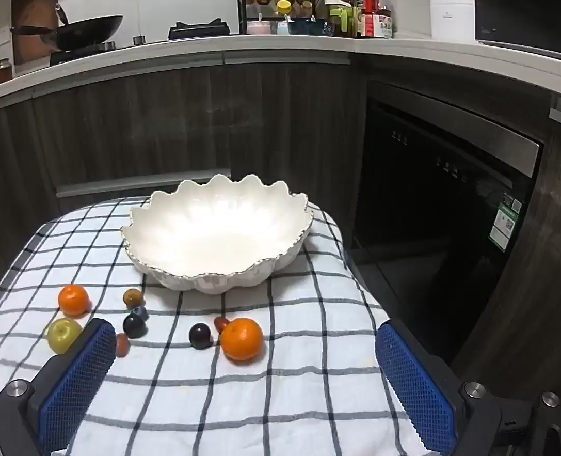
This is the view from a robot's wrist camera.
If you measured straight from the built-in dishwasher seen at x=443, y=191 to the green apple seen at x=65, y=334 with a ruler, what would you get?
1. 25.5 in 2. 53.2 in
1.

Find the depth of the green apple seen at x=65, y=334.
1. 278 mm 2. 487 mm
1.

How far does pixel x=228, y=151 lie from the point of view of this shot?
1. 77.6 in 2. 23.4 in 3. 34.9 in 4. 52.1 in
3.

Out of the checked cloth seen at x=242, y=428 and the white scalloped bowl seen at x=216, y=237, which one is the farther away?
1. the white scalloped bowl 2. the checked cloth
1.

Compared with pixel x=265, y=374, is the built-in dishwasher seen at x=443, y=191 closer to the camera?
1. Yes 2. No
2.

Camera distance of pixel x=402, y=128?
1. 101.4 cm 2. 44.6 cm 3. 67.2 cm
3.

